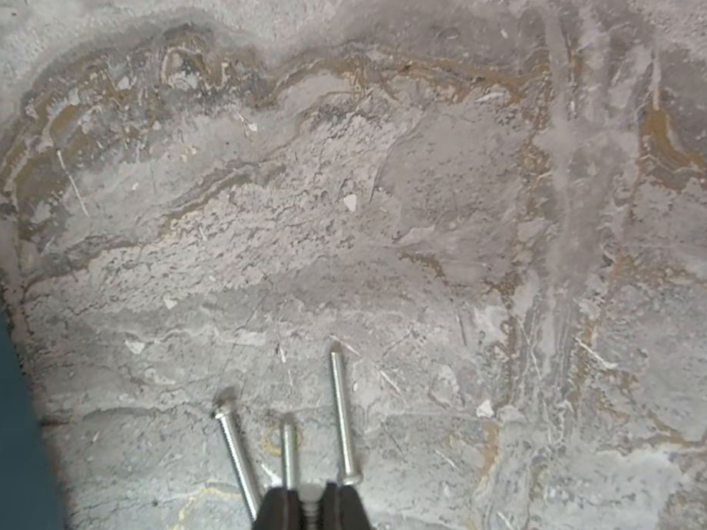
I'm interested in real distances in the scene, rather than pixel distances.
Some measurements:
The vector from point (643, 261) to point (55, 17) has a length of 25 cm.
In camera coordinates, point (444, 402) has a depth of 20 cm.
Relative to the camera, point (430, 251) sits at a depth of 20 cm.
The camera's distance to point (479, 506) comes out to 20 cm.
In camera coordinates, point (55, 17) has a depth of 19 cm.
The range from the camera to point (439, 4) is 20 cm.
